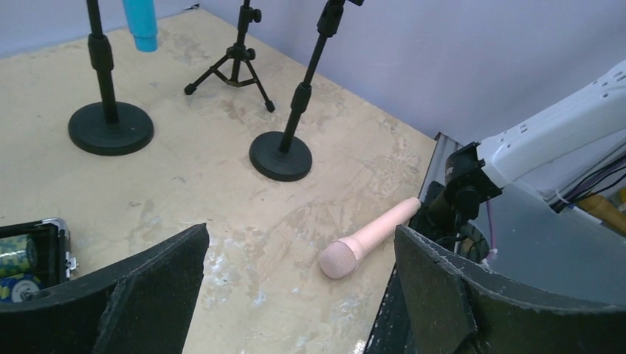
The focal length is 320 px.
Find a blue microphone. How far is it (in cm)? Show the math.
Position in the image: (144, 20)
Edges: (128, 27), (155, 22)
Apparent span = √((155 - 128)² + (27 - 22)²) = 27 px
Actual span ≈ 3.0 cm
Depth = focal length × actual span / apparent span = 320 × 3.0 / 27 = 35.6 cm
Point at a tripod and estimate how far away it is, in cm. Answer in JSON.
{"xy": [242, 54], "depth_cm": 57.9}
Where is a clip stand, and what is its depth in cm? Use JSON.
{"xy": [109, 127], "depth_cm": 46.1}
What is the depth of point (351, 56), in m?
0.770
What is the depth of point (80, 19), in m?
0.614
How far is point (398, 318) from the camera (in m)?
0.422
